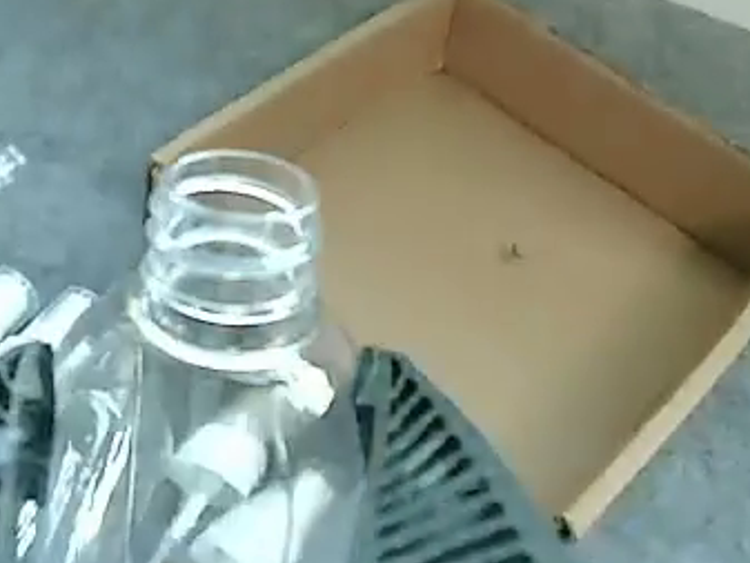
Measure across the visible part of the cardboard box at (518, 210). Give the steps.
Physical span ≈ 15.4 cm
Edges: (328, 47), (715, 379)
Span in pixels = √((715 − 328)² + (379 − 47)²) = 510 px
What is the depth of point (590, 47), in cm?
41.8
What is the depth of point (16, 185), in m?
0.34
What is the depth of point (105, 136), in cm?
35.7
